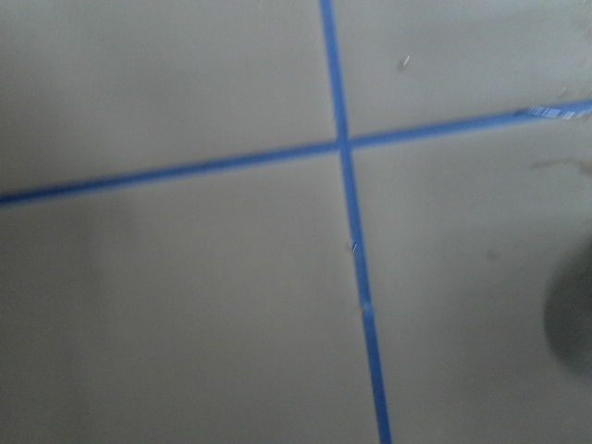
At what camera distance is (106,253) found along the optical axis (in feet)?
1.196

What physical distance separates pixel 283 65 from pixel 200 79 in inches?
2.74

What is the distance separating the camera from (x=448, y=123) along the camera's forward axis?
344 mm

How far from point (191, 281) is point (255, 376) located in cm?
9.6

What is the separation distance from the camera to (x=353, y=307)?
1.160 feet

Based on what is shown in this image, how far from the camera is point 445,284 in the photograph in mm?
348

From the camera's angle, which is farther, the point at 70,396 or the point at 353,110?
the point at 70,396

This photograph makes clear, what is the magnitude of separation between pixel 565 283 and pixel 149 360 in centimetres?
34.7

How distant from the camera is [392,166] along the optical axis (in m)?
0.348

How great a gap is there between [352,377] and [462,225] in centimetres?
15.3

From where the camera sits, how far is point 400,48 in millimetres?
344

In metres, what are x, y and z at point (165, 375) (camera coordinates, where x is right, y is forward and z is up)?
(-0.111, 0.365, -0.128)

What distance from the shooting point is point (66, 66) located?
14.22 inches

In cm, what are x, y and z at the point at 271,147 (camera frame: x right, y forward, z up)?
(-2.0, 35.3, 6.3)

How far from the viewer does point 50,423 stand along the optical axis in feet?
1.222

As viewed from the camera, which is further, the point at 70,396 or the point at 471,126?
the point at 70,396

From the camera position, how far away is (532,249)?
0.343m

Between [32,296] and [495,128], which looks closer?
[495,128]

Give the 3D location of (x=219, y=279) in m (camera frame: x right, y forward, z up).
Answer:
(-0.064, 0.360, -0.046)

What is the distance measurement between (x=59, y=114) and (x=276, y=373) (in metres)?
0.284
